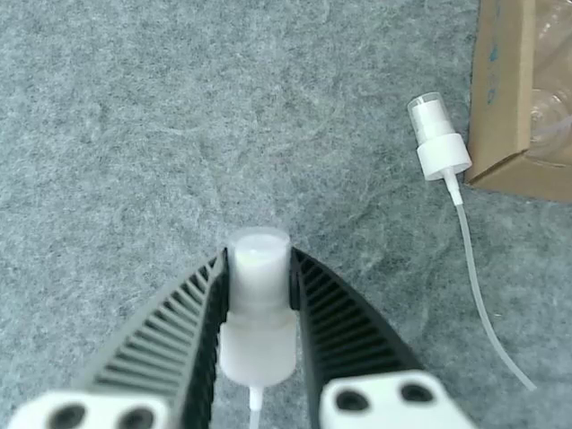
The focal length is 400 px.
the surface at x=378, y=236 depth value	23 centimeters
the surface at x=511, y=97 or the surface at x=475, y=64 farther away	the surface at x=475, y=64
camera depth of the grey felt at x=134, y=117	25 centimeters
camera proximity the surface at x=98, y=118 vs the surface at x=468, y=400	the surface at x=468, y=400
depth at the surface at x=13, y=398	22 centimeters
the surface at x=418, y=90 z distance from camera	25 centimeters
